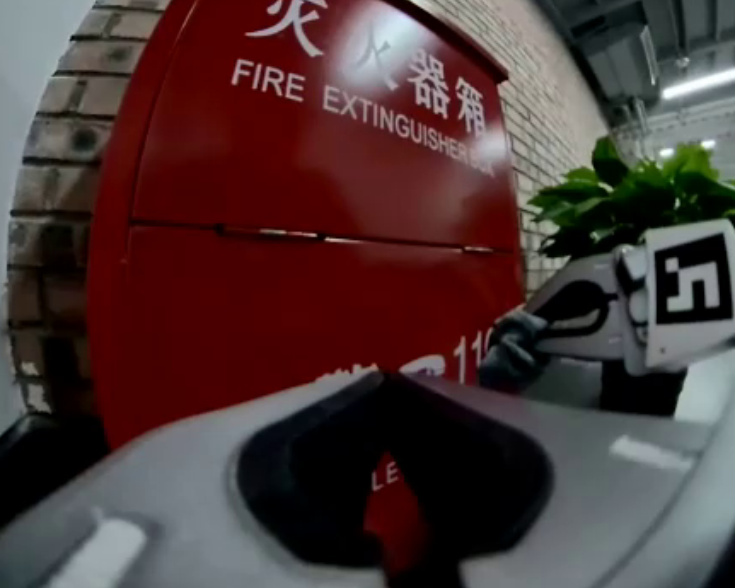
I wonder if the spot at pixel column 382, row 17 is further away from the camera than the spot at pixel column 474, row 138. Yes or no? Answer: No.
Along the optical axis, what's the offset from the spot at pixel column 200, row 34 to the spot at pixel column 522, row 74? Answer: ~61.0 cm.
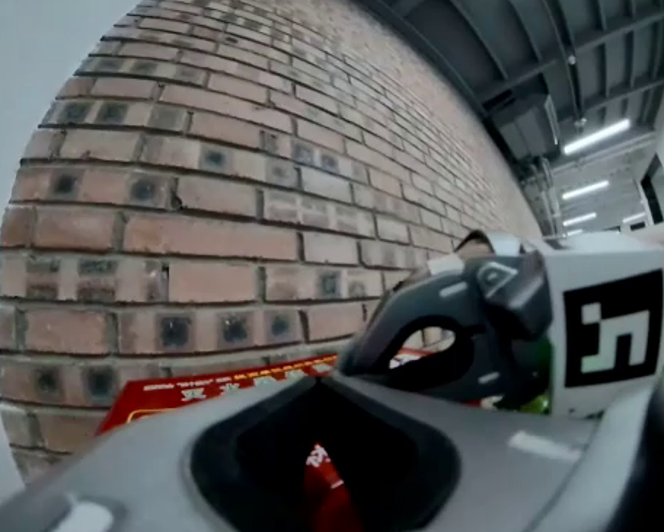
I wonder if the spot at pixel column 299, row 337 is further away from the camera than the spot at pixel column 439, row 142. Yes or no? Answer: No.
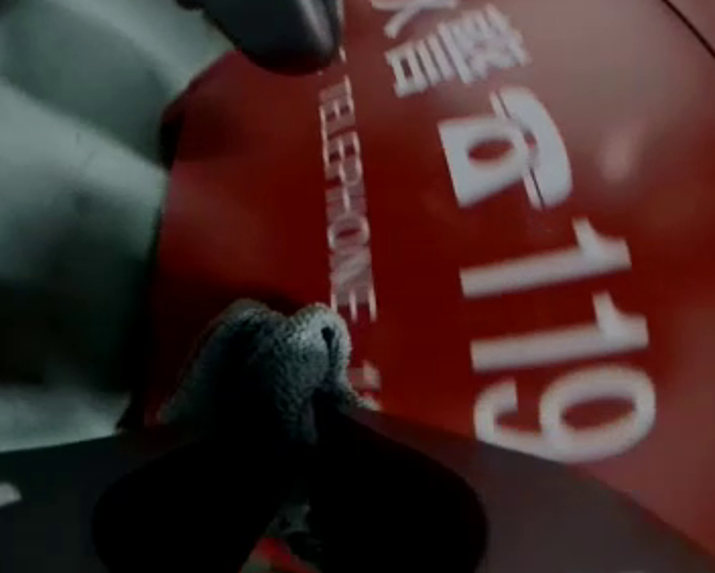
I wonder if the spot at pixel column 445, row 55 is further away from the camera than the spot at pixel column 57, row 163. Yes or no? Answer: No.
